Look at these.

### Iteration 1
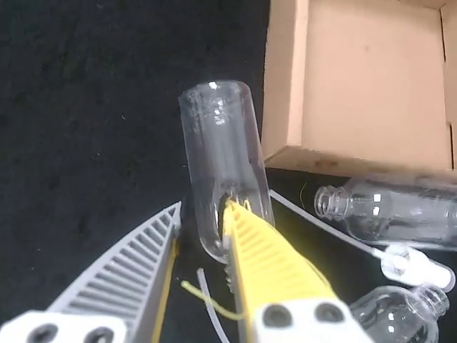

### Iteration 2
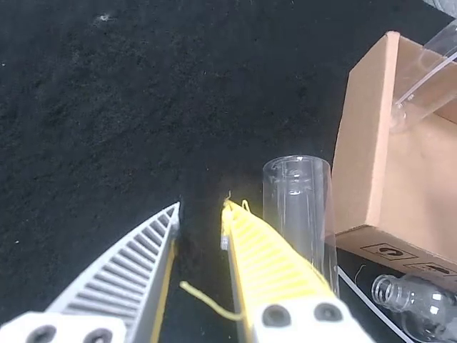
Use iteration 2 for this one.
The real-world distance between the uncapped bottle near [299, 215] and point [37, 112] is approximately 173 mm.
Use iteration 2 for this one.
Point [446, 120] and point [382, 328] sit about 191 mm from each other.
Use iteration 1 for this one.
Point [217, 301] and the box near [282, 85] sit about 129 mm from each other.
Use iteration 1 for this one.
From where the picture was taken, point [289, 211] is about 207 mm away.
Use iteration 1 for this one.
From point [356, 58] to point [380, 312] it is 174 mm.
